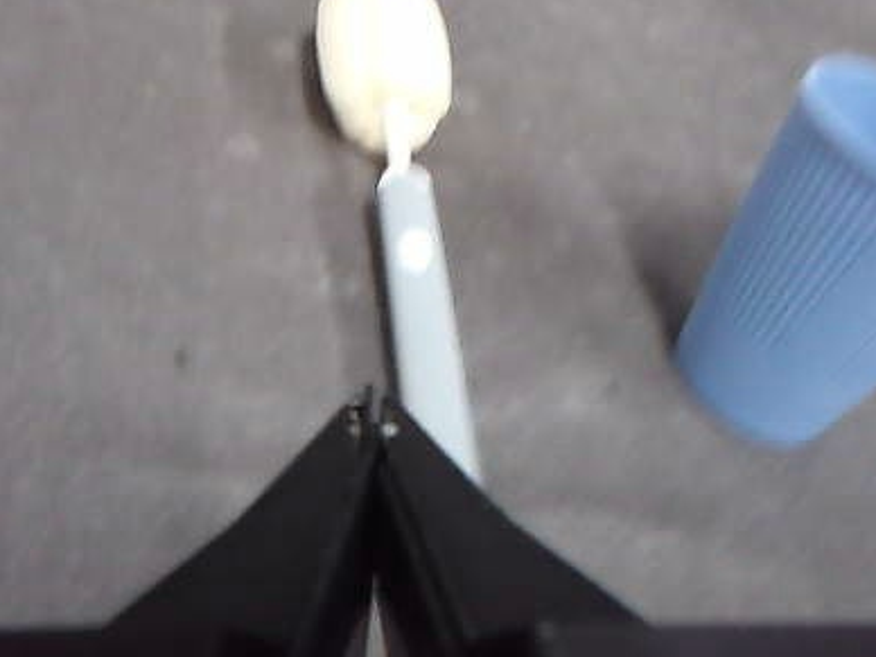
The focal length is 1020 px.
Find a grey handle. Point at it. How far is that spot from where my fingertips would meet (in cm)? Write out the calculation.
Where the fingertips would meet: at (371, 432), depth: about 13.3 cm
Grey handle: at (416, 278), depth: about 32.4 cm
Ahead = object depth - fingertip depth = 32.4 - 13.3 = 19.1 cm
Right of the fingertips: about 1.4 cm
Down from the fingertips: about -1.0 cm
Distance = sqrt(ahead^2 + right^2 + down^2) = sqrt(19.1^2 + 1.4^2 + (-1.0)^2) = 19.2 cm
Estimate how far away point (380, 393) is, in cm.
30.6
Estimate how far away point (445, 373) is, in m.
0.30
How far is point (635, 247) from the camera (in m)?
0.42
